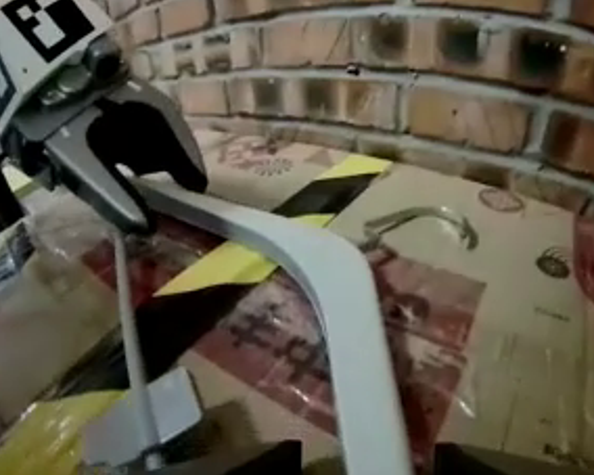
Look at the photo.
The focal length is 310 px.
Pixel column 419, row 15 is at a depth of 10 inches.
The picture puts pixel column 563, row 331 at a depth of 5 inches.
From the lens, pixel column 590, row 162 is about 8 inches away.
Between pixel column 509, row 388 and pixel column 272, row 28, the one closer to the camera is pixel column 509, row 388.
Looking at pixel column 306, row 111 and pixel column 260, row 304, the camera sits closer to pixel column 260, row 304.
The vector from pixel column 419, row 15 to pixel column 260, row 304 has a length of 11 inches.
